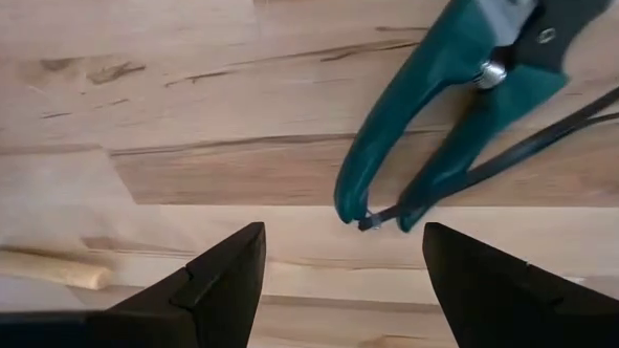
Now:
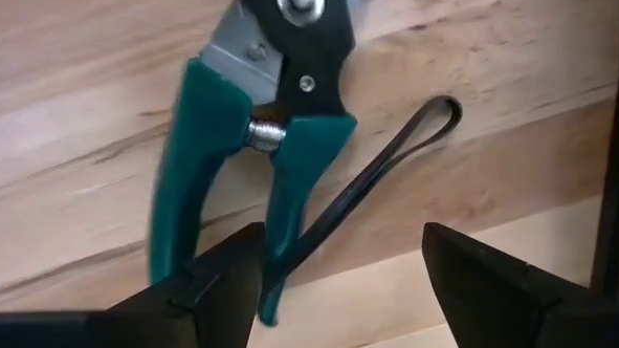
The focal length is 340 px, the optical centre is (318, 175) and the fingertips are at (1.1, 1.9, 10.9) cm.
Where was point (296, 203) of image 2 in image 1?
[483, 138]
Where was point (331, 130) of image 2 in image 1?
[546, 82]
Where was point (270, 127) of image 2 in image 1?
[496, 68]
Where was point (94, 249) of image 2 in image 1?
[285, 132]
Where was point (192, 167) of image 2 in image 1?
[431, 85]
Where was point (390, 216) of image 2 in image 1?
[540, 172]
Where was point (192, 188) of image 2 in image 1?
[421, 103]
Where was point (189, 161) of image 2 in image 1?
[431, 81]
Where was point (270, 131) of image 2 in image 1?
[495, 71]
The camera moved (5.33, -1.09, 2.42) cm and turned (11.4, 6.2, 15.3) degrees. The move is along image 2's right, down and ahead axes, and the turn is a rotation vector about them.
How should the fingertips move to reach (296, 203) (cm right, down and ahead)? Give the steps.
Same point in image 1: (483, 138)
Lens distortion: small
Corrected for the turn = (483, 138) rotated by (-11.4, -6.2, -15.3) degrees = (432, 170)
Disparity in x = 432 - 296 = 136 px
Pixels from centre = 432 - 318 = 114 px
Depth = (focal length · move right - pixels from centre · move ahead) / disparity = (340 · 5.33 - 114 · 2.42) / 136 = (1812.2 - 275.88) / 136 = 1536.32 / 136 = 11.3 cm
Right of the camera = (x - centre x) · depth / focal length = (296 - 318) · 11.3 / 340 = -0.7 cm
Down from the camera = (y - centre y) · depth / focal length = (203 - 175) · 11.3 / 340 = 0.9 cm
Offset = (right, down, depth) - fingertips = (-0.7, 0.9, 11.3) - (1.1, 1.9, 10.9) = (-1.8, -1.0, 0.4) cm
Between the fingers? maybe
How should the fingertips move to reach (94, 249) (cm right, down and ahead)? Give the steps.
Same point in image 1: (285, 132)
Lens distortion: small
Corrected for the turn = (285, 132) rotated by (-11.4, -6.2, -15.3) degrees = (246, 214)
Disparity in x = 246 - 94 = 152 px
Pixels from centre = 246 - 318 = -72 px
Depth = (focal length · move right - pixels from centre · move ahead) / disparity = (340 · 5.33 - (-72) · 2.42) / 152 = (1812.2 - (-174.24)) / 152 = 1986.44 / 152 = 13.1 cm
Right of the camera ≈ -8.8 cm
Down from the camera ≈ 2.9 cm
Offset = (right, down, depth) - fingertips = (-8.8, 2.9, 13.1) - (1.1, 1.9, 10.9) = (-9.9, 1.0, 2.2) cm
Between the fingers? no
